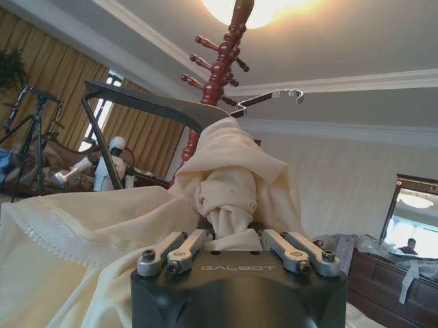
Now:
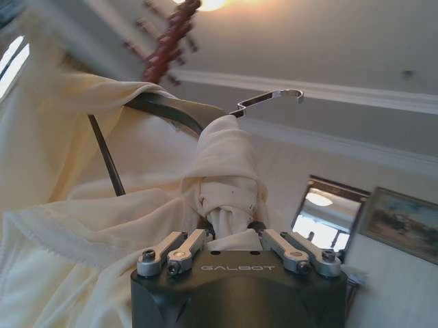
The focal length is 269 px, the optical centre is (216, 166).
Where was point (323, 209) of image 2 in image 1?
[422, 212]
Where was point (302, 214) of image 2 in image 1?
[395, 219]
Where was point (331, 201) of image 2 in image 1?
[431, 202]
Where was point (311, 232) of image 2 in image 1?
[411, 239]
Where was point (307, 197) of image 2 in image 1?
[400, 200]
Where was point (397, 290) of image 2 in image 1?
out of view
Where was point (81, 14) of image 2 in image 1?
[151, 57]
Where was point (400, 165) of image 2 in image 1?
out of view
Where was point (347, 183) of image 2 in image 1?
out of view
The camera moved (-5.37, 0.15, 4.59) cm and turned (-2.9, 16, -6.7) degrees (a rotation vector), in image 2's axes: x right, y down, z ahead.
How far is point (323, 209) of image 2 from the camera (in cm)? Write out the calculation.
In image 1: (422, 212)
Lens distortion: small
With the camera's turn undone = (422, 212) rotated by (2.9, -16, 6.7) degrees = (316, 209)
Parallax in x = 316 - 323 = -7 px, too small to triangulate
Depth ~ 338.7 cm
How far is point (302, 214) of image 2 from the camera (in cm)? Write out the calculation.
In image 1: (395, 219)
Lens distortion: small
With the camera's turn undone = (395, 219) rotated by (2.9, -16, 6.7) degrees = (295, 213)
Parallax in x = 295 - 302 = -7 px, too small to triangulate
Depth ~ 348.6 cm
